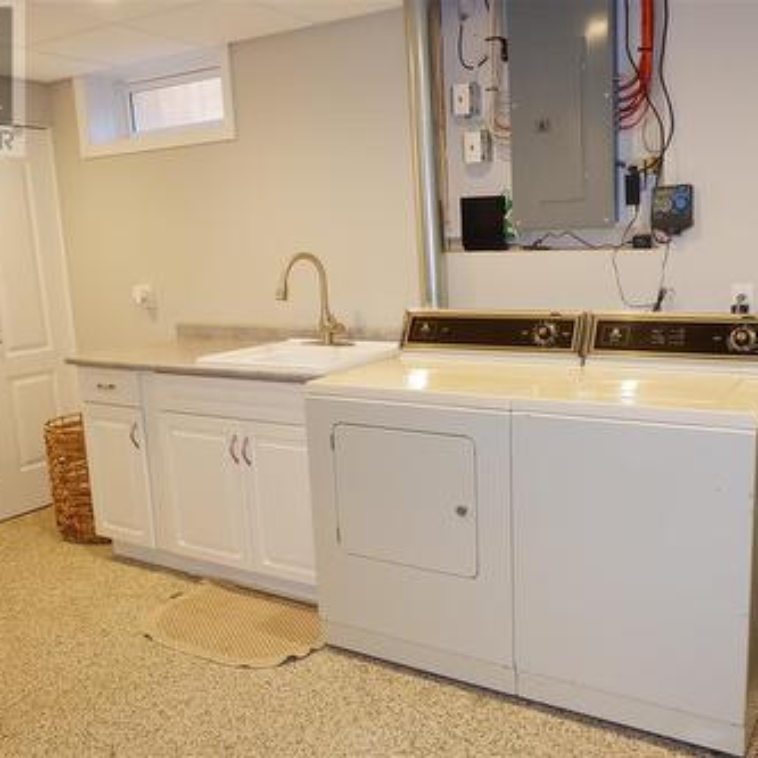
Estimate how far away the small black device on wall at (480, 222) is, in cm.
287.9
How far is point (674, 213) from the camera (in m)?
2.482
